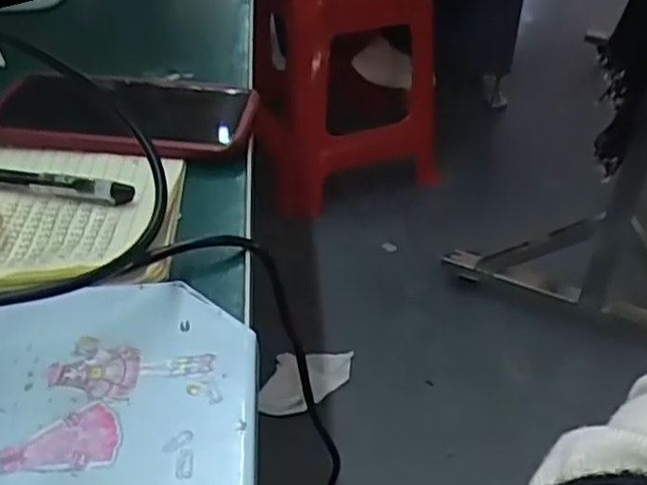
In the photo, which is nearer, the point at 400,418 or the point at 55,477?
the point at 55,477

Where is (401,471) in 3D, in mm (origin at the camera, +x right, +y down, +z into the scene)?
(131, 385, 1223)

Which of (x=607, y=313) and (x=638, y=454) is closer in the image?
(x=638, y=454)

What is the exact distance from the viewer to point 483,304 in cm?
136.8

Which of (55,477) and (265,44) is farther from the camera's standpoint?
(265,44)

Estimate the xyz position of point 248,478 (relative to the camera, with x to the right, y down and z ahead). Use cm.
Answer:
(-2.7, 8.4, 26.1)

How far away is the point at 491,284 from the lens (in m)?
1.382

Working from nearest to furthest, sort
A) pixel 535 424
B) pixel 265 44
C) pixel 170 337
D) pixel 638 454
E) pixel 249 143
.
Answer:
1. pixel 638 454
2. pixel 170 337
3. pixel 249 143
4. pixel 535 424
5. pixel 265 44

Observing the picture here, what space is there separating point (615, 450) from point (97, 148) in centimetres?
33.4

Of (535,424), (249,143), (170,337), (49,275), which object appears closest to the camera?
(170,337)

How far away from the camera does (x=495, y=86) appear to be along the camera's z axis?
1.785 m

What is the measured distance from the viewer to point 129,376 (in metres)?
0.297

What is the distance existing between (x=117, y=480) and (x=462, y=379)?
1089 mm

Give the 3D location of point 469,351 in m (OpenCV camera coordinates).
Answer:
(0.262, 0.195, 1.303)

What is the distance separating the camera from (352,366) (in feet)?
4.290

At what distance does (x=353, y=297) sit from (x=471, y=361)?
0.333 m

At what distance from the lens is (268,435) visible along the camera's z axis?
4.038ft

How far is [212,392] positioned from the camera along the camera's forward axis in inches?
11.36

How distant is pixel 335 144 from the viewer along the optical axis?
5.080 ft

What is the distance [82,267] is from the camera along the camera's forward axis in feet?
1.143

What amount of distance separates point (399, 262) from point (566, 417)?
0.497 metres

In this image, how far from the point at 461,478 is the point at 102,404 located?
105.1cm

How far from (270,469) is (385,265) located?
1.746ft
